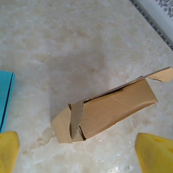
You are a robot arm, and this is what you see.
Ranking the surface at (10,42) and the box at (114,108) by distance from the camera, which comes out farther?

the surface at (10,42)

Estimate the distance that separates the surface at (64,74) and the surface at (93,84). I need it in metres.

approximately 0.085 m

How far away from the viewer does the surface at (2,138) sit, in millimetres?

approximately 76 mm

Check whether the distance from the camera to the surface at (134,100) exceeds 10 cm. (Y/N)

Y

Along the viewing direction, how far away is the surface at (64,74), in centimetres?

approximately 37.5 cm

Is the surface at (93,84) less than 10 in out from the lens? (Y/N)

N

